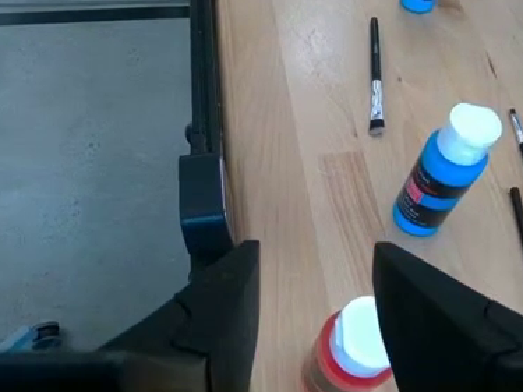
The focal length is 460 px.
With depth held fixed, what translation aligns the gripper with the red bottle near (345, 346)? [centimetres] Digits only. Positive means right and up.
[+1.3, -5.7]
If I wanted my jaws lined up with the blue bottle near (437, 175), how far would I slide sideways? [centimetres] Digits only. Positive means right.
+7.5
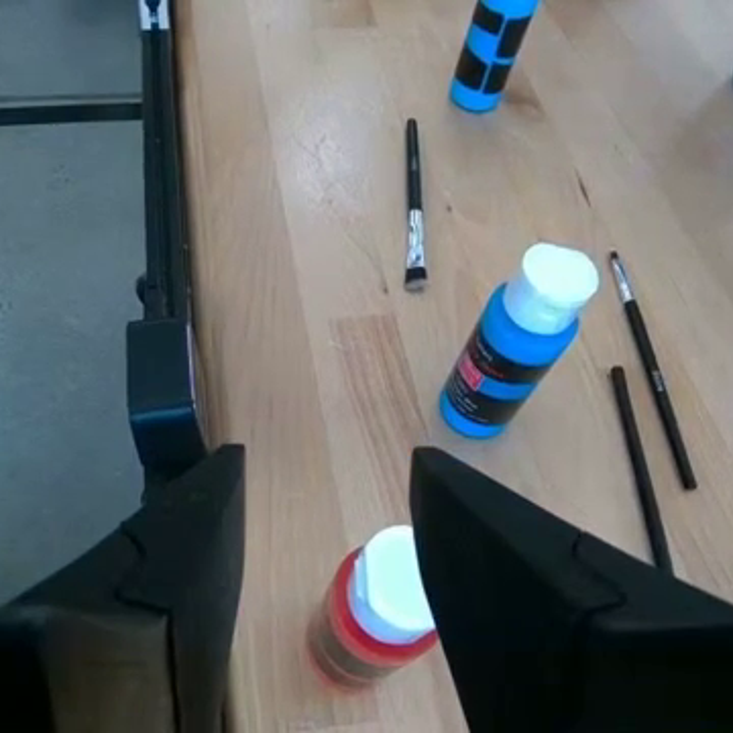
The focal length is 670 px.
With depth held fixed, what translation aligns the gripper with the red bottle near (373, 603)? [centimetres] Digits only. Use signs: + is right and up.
[+1.4, -5.8]
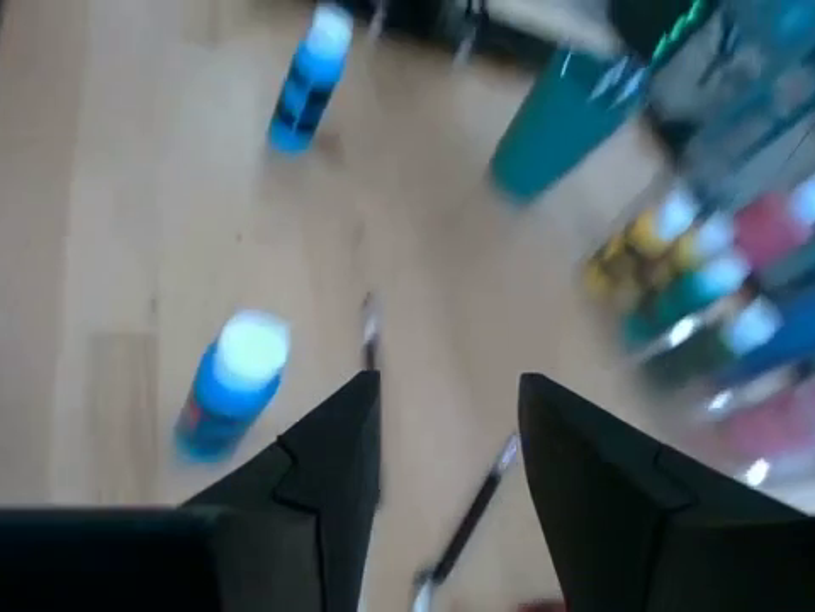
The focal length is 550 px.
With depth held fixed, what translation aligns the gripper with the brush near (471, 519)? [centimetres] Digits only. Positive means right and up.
[+2.7, -17.5]
